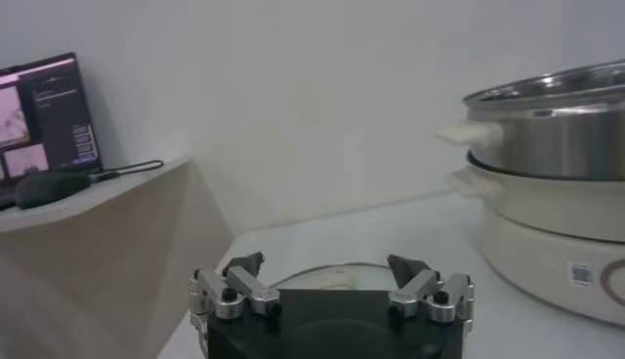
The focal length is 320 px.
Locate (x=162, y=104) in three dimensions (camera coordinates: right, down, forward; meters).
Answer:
(-0.321, -0.171, 0.685)

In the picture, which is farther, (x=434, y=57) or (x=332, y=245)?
(x=434, y=57)

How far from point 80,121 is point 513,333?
2.686 feet

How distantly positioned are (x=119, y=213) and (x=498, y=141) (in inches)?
30.56

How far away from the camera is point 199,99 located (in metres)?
0.68

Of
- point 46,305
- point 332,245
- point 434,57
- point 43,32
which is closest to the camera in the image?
point 332,245

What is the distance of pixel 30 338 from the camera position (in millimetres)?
847

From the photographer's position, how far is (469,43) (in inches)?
24.27

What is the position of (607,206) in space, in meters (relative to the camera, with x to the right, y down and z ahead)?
(0.234, 0.017, 0.253)

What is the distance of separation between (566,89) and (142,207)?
0.82m

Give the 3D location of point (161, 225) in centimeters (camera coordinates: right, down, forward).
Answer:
(-35.2, 9.5, 74.8)

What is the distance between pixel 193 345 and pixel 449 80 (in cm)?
63.3

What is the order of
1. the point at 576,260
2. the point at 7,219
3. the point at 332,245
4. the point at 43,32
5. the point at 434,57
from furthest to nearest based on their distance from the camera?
the point at 43,32 > the point at 434,57 > the point at 332,245 > the point at 7,219 > the point at 576,260

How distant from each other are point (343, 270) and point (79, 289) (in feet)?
2.39

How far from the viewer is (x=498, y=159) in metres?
0.32

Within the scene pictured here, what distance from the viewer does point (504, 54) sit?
2.028 ft

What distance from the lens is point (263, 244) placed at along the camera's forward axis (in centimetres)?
63.6

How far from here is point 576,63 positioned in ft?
2.03

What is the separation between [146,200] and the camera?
28.99 inches

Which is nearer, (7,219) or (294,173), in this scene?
(7,219)

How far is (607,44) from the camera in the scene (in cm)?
60.7

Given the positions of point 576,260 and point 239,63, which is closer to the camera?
point 576,260

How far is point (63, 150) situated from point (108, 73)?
19.0cm
